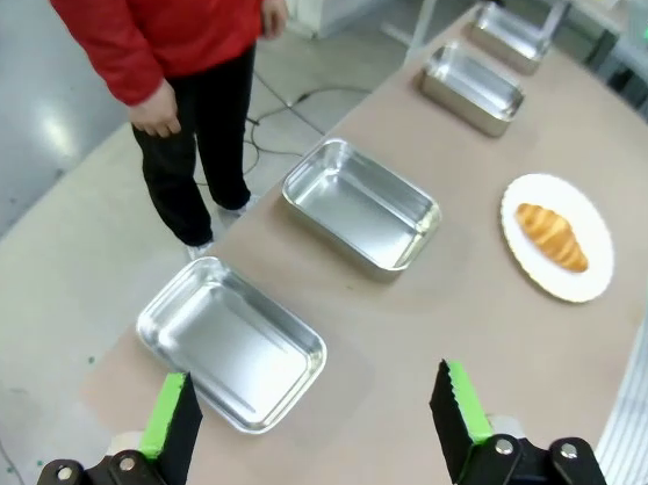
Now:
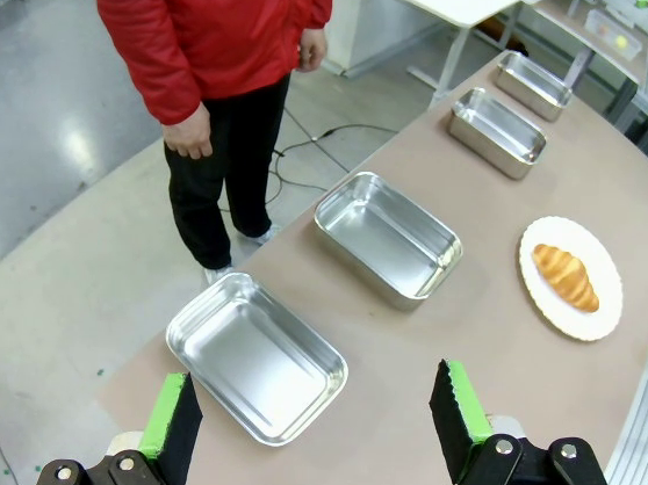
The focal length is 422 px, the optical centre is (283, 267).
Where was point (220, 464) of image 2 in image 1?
[205, 454]
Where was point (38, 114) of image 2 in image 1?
[9, 105]
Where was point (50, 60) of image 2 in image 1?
[17, 50]
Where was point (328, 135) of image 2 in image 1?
[302, 99]
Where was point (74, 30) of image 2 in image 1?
[39, 17]
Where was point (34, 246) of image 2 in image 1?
[15, 239]
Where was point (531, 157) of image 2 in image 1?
[508, 113]
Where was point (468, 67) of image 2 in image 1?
[442, 21]
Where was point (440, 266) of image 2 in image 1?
[419, 232]
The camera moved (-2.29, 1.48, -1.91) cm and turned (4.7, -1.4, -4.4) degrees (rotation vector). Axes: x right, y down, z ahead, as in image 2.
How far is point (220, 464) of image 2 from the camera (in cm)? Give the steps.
Same point in image 1: (205, 454)
Lens distortion: too large to triangulate
Estimated depth ≈ 43.4 cm
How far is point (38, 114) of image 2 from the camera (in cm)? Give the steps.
Same point in image 1: (9, 105)
Lens distortion: too large to triangulate
Estimated depth ≈ 195.0 cm
